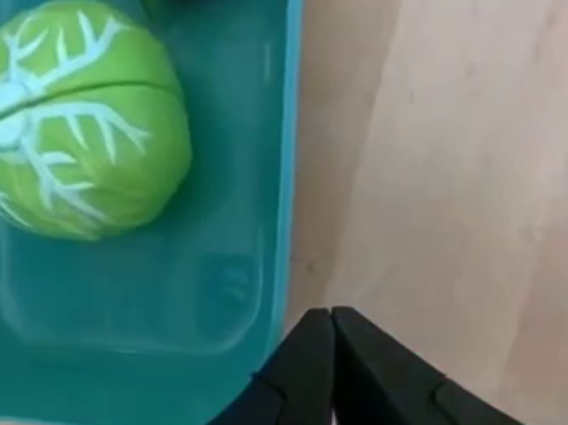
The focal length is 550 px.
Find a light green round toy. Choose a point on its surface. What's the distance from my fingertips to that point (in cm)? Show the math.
Where the fingertips would meet: pixel (328, 330), depth ≈ 10.9 cm
Light green round toy: pixel (77, 124), depth ≈ 12.2 cm
Forward = object depth - fingertip depth = 12.2 - 10.9 = 1.3 cm
Right of the fingertips ≈ -5.4 cm
Down from the fingertips ≈ -4.3 cm
Straight-line distance = √(forward² + right² + down²) = √(1.3² + (-5.4)² + (-4.3)²) = 7.0 cm
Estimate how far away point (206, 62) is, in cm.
15.1
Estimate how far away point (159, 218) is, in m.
0.15
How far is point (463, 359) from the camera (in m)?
0.14
